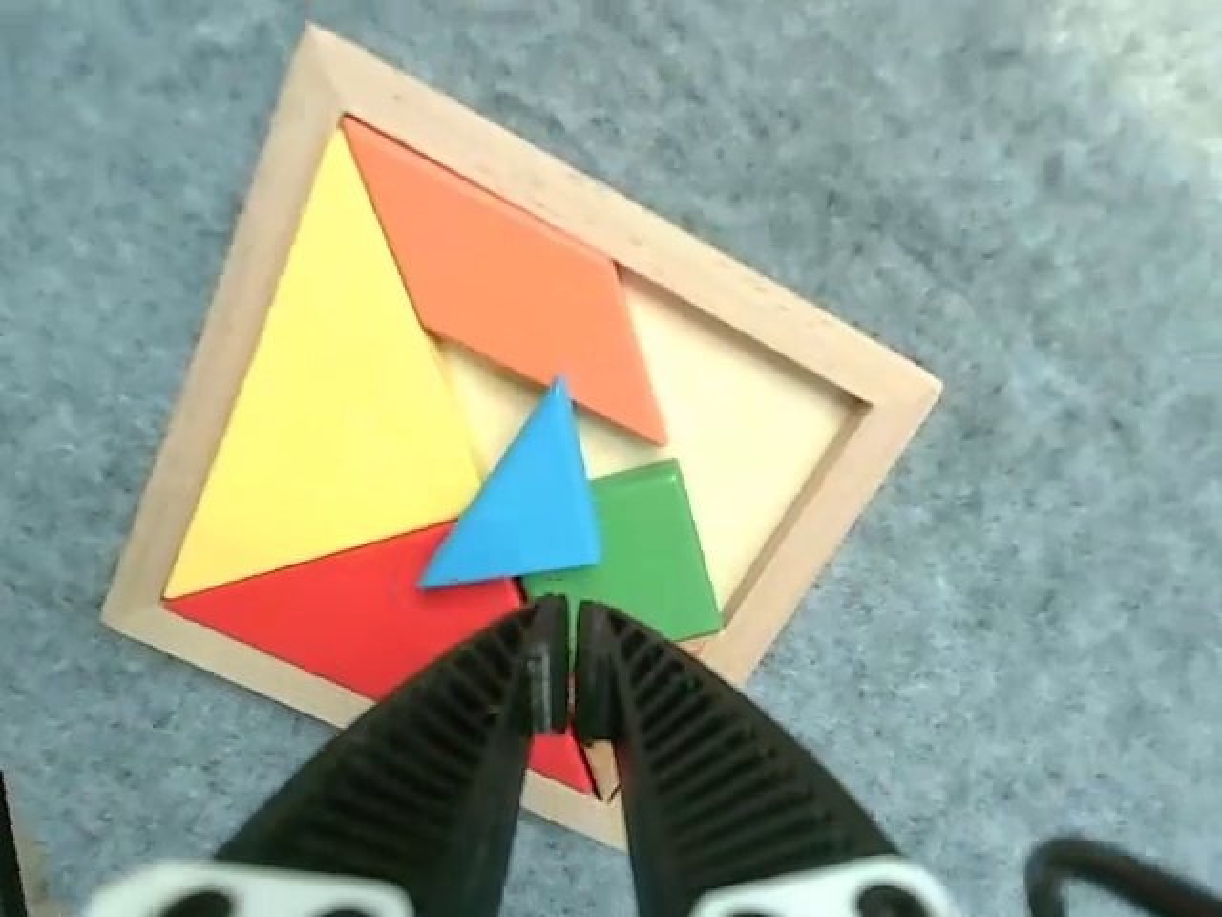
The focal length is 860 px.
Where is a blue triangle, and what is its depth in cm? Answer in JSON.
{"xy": [527, 524], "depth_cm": 15.5}
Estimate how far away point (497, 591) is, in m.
0.168
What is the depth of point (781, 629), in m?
0.175
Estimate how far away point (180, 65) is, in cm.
14.5
